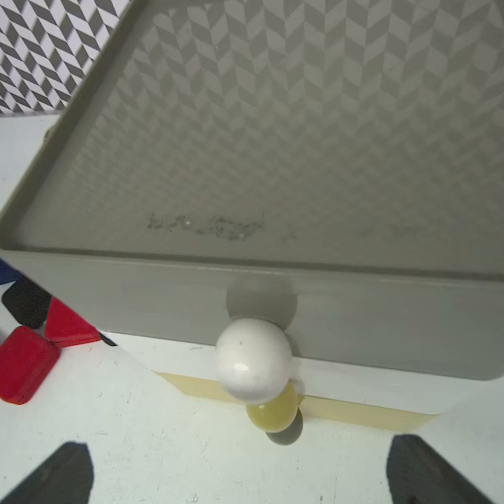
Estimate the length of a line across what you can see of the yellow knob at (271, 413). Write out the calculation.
Physical size ≈ 3.0 cm
Opposite edges: (253, 423), (301, 398)
Apparent size = √((301 − 253)² + (423 − 398)²) = 54 px
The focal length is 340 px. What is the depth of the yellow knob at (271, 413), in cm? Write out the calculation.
Distance = focal length × physical size / apparent size = 340 × 3.0 / 54 = 18.9 cm
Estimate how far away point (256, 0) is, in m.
0.186
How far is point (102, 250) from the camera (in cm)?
12.2
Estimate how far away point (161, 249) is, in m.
0.117
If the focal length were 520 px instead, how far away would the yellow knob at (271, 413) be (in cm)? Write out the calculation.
Distance = focal length × physical size / apparent size = 520 × 3.0 / 54 = 28.9 cm
